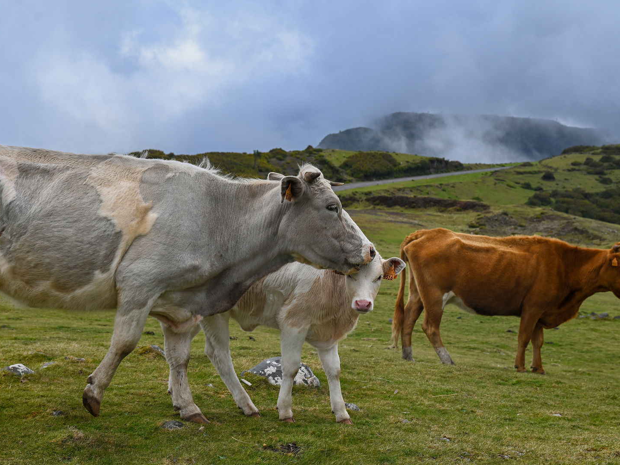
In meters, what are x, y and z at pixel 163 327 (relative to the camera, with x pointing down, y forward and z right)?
(1.16, 6.45, -1.78)

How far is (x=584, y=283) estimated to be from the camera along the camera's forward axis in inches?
558

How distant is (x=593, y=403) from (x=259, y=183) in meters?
7.55

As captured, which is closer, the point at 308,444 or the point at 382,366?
the point at 308,444

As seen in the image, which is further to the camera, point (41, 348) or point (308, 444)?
point (41, 348)

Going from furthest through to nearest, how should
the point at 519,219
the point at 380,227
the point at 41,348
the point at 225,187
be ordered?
the point at 519,219, the point at 380,227, the point at 41,348, the point at 225,187

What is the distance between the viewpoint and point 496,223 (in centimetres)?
4992

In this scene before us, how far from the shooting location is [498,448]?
249 inches

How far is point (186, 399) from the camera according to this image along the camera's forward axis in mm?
6272

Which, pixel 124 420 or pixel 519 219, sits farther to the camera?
pixel 519 219

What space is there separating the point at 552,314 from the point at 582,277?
1.20 m

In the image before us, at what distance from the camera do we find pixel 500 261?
46.2ft

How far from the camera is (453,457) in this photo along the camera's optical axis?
5784 millimetres

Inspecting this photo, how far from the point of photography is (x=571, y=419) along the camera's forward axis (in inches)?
335

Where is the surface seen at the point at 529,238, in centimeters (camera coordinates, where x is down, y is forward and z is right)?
(16, 1459, 570)

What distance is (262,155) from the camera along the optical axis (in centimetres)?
7739

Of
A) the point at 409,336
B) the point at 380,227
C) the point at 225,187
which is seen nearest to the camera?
the point at 225,187

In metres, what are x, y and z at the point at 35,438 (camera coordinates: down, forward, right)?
(1.99, 5.02, -2.64)

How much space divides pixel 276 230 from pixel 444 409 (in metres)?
4.25

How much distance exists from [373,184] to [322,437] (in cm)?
7331

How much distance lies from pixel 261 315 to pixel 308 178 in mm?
2348

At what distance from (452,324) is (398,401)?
44.6ft

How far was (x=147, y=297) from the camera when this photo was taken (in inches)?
205
